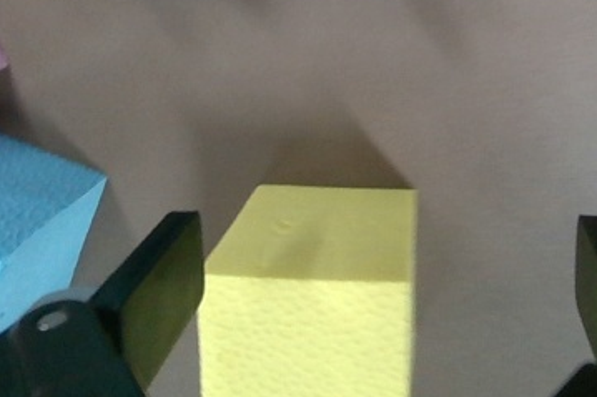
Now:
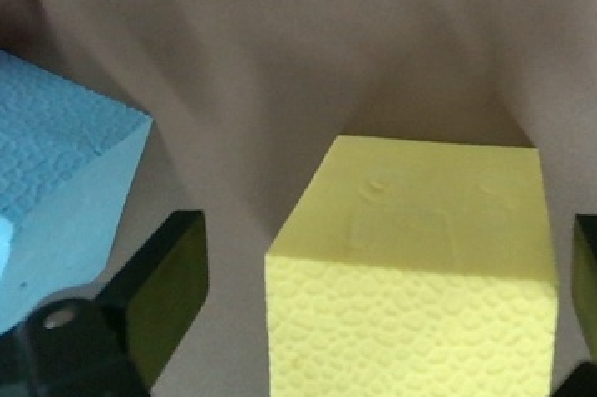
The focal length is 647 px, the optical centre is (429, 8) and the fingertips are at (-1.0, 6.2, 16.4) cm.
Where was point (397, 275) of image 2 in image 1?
[294, 284]
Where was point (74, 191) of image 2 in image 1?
[45, 237]
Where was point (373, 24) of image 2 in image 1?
[283, 98]
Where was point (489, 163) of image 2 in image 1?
[373, 202]
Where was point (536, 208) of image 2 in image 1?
[405, 233]
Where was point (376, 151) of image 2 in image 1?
[287, 196]
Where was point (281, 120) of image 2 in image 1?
[212, 175]
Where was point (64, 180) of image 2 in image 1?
[37, 227]
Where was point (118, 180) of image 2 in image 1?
[79, 227]
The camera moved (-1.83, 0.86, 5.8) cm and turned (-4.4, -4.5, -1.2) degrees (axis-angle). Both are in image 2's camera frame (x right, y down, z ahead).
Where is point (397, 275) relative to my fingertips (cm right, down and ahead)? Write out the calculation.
Same point in image 1: (294, 284)
Lens distortion: small
Without the rotation = (294, 284) rotated by (4.4, 4.5, 1.2) degrees = (344, 222)
Shift in x = 344 - 397 = -53 px
Pixels from centre = 344 - 429 = -85 px
Depth = (focal length * move right - pixels from centre * move ahead) / shift = (647 * (-1.83) - (-85) * 5.8) / (-53) = (-1184.01 - (-493)) / (-53) = -691.01 / (-53) = 13.0 cm
Right of the camera = (x - centre x) * depth / focal length = (397 - 429) * 13.0 / 647 = -0.6 cm
Down from the camera = (y - centre y) * depth / focal length = (275 - 8) * 13.0 / 647 = 5.4 cm
From the fingertips = (right, down, depth) - fingertips = (-0.6, 5.4, 13.0) - (-1.0, 6.2, 16.4) = (0.4, -0.8, -3.4) cm
Between the fingers? maybe
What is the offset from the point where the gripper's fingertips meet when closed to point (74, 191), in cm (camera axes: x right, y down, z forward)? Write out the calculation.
Same point in image 1: (45, 237)
Lens distortion: small
Without the rotation = (45, 237) rotated by (4.4, 4.5, 1.2) degrees = (115, 167)
Shift in x = 115 - 74 = 41 px
Pixels from centre = 115 - 429 = -314 px
Depth = (focal length * move right - pixels from centre * move ahead) / shift = (647 * (-1.83) - (-314) * 5.8) / 41 = (-1184.01 - (-1821.2)) / 41 = 637.19 / 41 = 15.5 cm
Right of the camera: about -8.6 cm
Down from the camera: about 4.5 cm
From the fingertips = (right, down, depth) - fingertips = (-8.6, 4.5, 15.5) - (-1.0, 6.2, 16.4) = (-7.6, -1.7, -0.9) cm
Between the fingers? no
